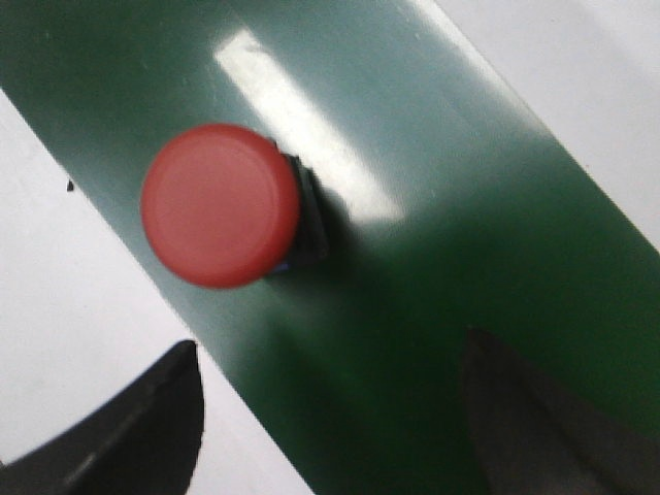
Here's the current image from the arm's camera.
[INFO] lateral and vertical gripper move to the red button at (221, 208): left by 0.025 meters and up by 0.039 meters
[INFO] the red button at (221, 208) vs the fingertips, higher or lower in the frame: higher
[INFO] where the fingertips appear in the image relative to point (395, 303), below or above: below
